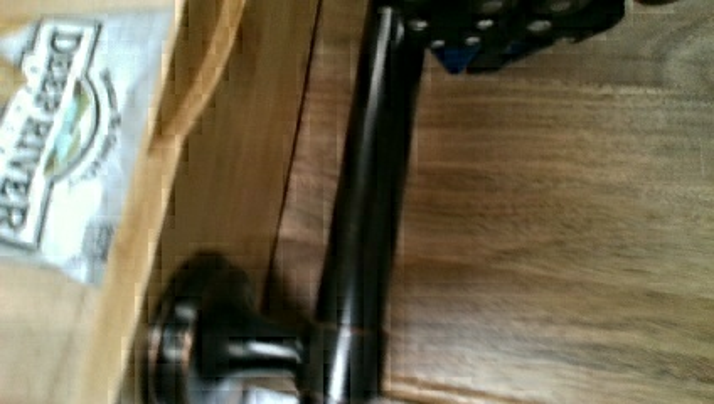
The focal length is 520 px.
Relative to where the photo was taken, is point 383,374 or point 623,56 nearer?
point 383,374

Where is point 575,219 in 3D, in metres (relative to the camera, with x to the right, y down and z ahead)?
(0.084, 0.009, 0.210)

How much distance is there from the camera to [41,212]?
194mm

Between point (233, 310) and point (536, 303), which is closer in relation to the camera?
point (233, 310)

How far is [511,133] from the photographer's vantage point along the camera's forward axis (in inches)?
8.75

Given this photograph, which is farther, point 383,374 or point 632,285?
point 632,285

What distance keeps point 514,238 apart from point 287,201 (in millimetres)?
98

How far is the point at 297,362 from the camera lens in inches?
5.72

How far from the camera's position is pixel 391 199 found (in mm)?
154

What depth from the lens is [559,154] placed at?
0.217 metres

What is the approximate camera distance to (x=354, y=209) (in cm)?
15.2

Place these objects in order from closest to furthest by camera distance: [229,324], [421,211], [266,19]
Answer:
[229,324], [266,19], [421,211]

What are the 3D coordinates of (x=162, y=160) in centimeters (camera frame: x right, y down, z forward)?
(-5.2, -0.9, 13.5)

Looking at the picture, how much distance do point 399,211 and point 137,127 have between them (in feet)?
0.381

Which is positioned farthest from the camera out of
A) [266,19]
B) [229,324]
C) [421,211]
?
[421,211]

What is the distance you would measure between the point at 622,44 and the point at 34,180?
24.4 cm

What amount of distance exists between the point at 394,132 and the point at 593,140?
0.104 meters

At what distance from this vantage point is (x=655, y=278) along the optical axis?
199 millimetres

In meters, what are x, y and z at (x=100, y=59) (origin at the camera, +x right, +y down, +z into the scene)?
(-0.108, -0.056, 0.212)

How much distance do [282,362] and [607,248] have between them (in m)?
0.135

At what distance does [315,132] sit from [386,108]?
84mm

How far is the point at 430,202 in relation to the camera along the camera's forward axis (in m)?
0.221

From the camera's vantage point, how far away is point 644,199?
0.207 m
